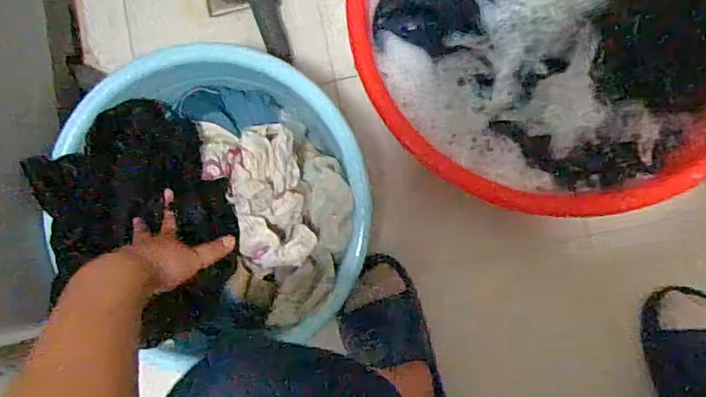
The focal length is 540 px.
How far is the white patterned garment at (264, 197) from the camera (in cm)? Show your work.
Opposite edges: (224, 129), (259, 273)
Actual size ≈ 16.7 cm
Apparent size = √((259 - 224)² + (273 - 129)²) = 148 px
Depth = focal length × actual size / apparent size = 540 × 16.7 / 148 = 60.9 cm
